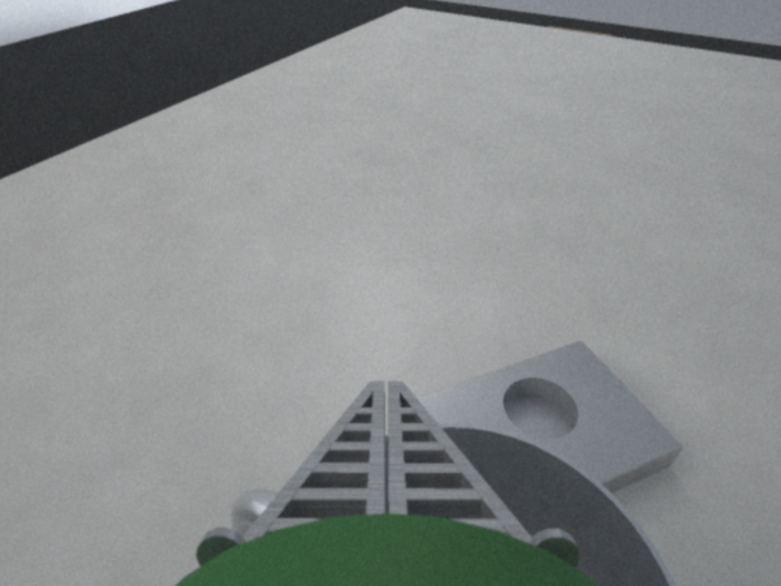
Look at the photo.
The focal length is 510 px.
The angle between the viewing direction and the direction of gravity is 48 deg.
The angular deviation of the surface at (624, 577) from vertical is 0 deg.
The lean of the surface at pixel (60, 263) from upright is 90 deg.
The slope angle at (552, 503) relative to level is 90 deg.
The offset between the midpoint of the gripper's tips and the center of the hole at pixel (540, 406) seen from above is 9.7 cm.
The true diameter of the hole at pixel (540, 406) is 3.5 cm.
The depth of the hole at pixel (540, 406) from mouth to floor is 1.3 cm.
